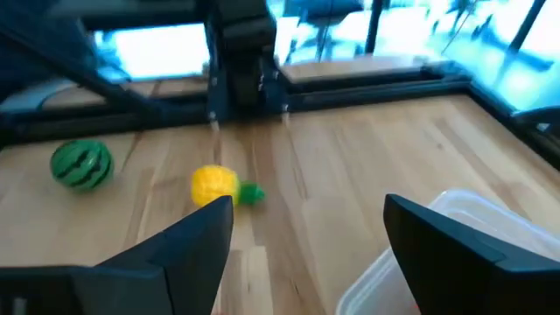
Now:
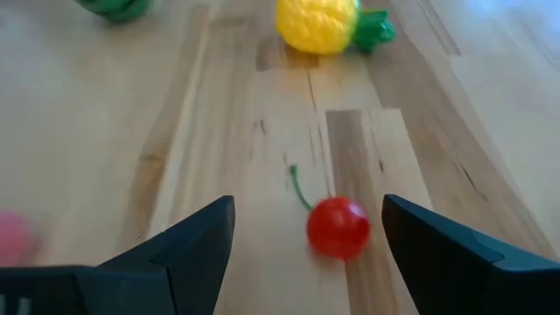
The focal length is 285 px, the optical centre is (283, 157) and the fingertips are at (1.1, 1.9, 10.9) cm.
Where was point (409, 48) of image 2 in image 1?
[278, 198]
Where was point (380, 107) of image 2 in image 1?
[253, 245]
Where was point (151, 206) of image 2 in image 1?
out of view
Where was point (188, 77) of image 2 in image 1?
[138, 227]
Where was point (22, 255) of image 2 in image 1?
out of view
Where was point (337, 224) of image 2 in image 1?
out of view
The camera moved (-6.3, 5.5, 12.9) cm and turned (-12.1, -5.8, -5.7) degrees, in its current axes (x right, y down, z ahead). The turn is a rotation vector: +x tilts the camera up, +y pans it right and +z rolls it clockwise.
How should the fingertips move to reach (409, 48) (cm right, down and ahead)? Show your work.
Same point in image 1: (278, 198)
Lens distortion: small
Without the rotation = (278, 198) rotated by (12.1, 5.8, 5.7) degrees = (306, 138)
Disparity in x = 306 - 409 = -103 px
Pixels from centre = 306 - 283 = 23 px
Depth = (focal length * move right - pixels from centre * move ahead) / disparity = (285 * (-6.3) - 23 * 12.9) / (-103) = (-1795.5 - 296.7) / (-103) = -2092.2 / (-103) = 20.3 cm
Right of the camera = (x - centre x) * depth / focal length = (409 - 283) * 20.3 / 285 = 9.0 cm
Down from the camera = (y - centre y) * depth / focal length = (48 - 157) * 20.3 / 285 = -7.8 cm
Offset = (right, down, depth) - fingertips = (9.0, -7.8, 20.3) - (1.1, 1.9, 10.9) = (7.9, -9.7, 9.4) cm
Would the fingertips close on that exact spot? no
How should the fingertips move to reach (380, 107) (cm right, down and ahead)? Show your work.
Same point in image 1: (253, 245)
Lens distortion: small
Without the rotation = (253, 245) rotated by (12.1, 5.8, 5.7) degrees = (277, 180)
Disparity in x = 277 - 380 = -103 px
Pixels from centre = 277 - 283 = -6 px
Depth = (focal length * move right - pixels from centre * move ahead) / disparity = (285 * (-6.3) - (-6) * 12.9) / (-103) = (-1795.5 - (-77.4)) / (-103) = -1718.1 / (-103) = 16.7 cm
Right of the camera = (x - centre x) * depth / focal length = (380 - 283) * 16.7 / 285 = 5.7 cm
Down from the camera = (y - centre y) * depth / focal length = (107 - 157) * 16.7 / 285 = -2.9 cm
Offset = (right, down, depth) - fingertips = (5.7, -2.9, 16.7) - (1.1, 1.9, 10.9) = (4.6, -4.8, 5.8) cm
Would the fingertips close on that exact spot? no
